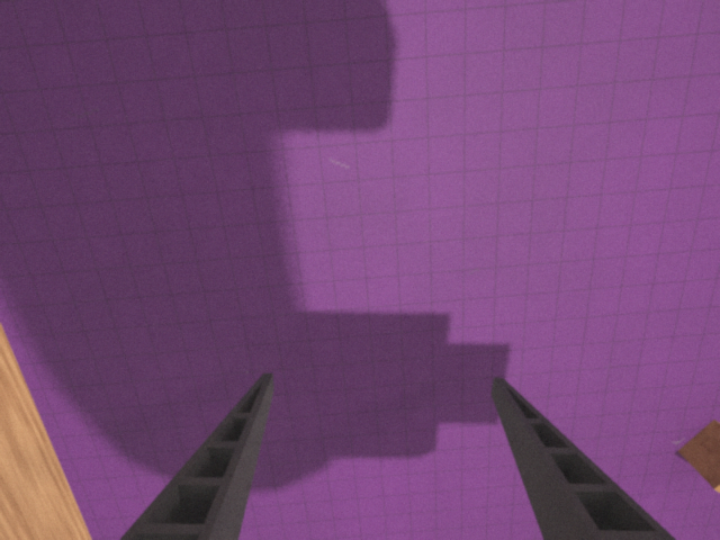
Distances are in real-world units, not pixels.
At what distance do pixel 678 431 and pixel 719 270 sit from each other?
2.45 inches

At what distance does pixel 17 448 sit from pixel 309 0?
0.570 ft

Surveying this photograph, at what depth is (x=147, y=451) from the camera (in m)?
0.154

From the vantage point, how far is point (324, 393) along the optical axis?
147 millimetres

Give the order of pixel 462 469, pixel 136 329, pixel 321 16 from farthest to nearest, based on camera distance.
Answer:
pixel 462 469, pixel 136 329, pixel 321 16

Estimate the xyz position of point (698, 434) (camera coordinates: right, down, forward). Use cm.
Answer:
(12.2, 5.9, 15.8)

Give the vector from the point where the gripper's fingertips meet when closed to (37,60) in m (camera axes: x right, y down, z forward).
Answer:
(-0.088, -0.088, -0.026)

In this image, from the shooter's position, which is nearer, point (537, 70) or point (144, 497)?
point (537, 70)

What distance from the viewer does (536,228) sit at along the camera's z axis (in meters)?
0.129

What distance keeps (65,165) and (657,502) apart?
9.22 inches

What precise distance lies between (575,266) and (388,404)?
7.5 cm

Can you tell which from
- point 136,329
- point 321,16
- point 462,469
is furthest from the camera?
point 462,469

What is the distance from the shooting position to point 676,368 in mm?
148

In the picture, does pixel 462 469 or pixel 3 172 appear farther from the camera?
pixel 462 469

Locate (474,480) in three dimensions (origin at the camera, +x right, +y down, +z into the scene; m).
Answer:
(0.043, 0.079, 0.163)

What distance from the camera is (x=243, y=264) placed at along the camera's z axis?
13.0cm

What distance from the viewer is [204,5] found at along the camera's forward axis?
0.106 m

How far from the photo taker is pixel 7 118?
0.373 ft

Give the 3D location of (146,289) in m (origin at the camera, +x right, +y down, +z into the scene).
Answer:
(-0.064, 0.006, 0.132)

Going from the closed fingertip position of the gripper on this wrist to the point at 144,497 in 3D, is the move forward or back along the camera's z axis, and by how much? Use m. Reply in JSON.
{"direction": "forward", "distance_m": 0.026}

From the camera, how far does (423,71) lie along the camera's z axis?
113mm

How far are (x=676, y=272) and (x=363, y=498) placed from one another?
0.132m

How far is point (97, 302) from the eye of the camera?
0.133m

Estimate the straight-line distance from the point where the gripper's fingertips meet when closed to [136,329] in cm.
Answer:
7.9

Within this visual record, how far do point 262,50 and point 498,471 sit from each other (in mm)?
159

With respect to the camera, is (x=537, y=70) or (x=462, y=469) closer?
(x=537, y=70)

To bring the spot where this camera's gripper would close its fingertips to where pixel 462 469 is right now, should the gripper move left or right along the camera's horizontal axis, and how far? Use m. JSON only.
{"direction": "right", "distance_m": 0.031}
